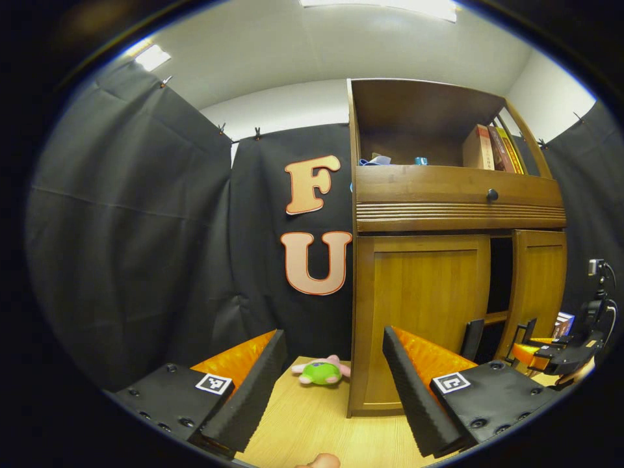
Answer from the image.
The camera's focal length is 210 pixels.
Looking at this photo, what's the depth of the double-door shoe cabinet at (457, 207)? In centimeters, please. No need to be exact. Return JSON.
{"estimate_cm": 33}
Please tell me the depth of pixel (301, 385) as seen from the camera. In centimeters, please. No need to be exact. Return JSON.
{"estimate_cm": 60}
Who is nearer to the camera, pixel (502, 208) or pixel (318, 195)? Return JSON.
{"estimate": "pixel (502, 208)"}
